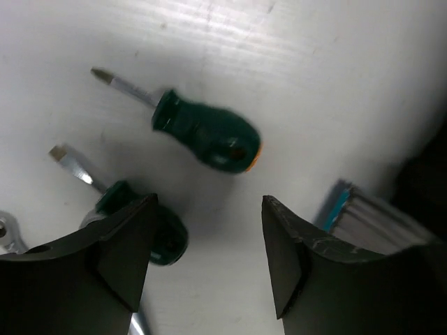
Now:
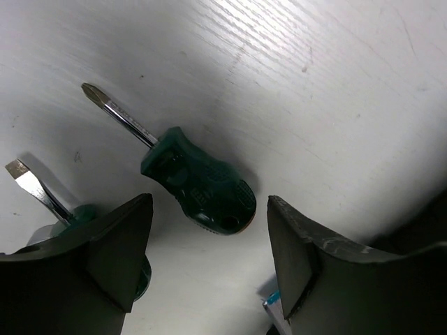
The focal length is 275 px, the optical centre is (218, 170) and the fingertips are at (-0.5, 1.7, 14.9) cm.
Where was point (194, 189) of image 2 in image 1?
[200, 135]
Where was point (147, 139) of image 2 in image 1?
[150, 103]
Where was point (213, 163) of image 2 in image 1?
[211, 110]
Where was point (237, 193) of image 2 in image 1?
[239, 130]
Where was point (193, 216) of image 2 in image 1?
[206, 161]
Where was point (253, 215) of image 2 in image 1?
[260, 149]
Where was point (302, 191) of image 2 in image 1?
[307, 126]
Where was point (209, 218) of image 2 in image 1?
[221, 158]
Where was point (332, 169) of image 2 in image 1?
[329, 98]
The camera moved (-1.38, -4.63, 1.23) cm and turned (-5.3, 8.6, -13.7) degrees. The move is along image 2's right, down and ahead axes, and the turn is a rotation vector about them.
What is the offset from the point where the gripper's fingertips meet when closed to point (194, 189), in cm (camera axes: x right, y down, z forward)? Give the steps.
In image 1: (200, 135)
Lens distortion: small
Corrected for the turn = (200, 135) rotated by (5.3, -8.6, 13.7) degrees = (170, 100)
Parallax in y = 100 − 189 = -89 px
Pixels from centre = 100 − 170 = -70 px
Depth = (focal length × move down − pixels from centre × move ahead) ÷ parallax = (275 × (-4.63) − (-70) × 1.23) ÷ (-89) = (-1273.25 − (-86.1)) ÷ (-89) = -1187.15 ÷ (-89) = 13.3 cm
Right of the camera = (x − centre x) × depth ÷ focal length = (194 − 218) × 13.3 ÷ 275 = -1.2 cm
Down from the camera = (y − centre y) × depth ÷ focal length = (189 − 170) × 13.3 ÷ 275 = 0.9 cm
From the fingertips = (right, down, depth) − fingertips = (-1.2, 0.9, 13.3) − (-0.5, 1.7, 14.9) = (-0.7, -0.8, -1.6) cm
Between the fingers? maybe
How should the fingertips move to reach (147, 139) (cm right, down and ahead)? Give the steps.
In image 1: (150, 103)
Lens distortion: small
Corrected for the turn = (150, 103) rotated by (5.3, -8.6, 13.7) degrees = (124, 51)
Parallax in y = 51 − 139 = -88 px
Pixels from centre = 51 − 170 = -119 px
Depth = (focal length × move down − pixels from centre × move ahead) ÷ parallax = (275 × (-4.63) − (-119) × 1.23) ÷ (-88) = (-1273.25 − (-146.37)) ÷ (-88) = -1126.88 ÷ (-88) = 12.8 cm
Right of the camera = (x − centre x) × depth ÷ focal length = (147 − 218) × 12.8 ÷ 275 = -3.3 cm
Down from the camera = (y − centre y) × depth ÷ focal length = (139 − 170) × 12.8 ÷ 275 = -1.4 cm
From the fingertips = (right, down, depth) − fingertips = (-3.3, -1.4, 12.8) − (-0.5, 1.7, 14.9) = (-2.8, -3.1, -2.1) cm
Between the fingers? no
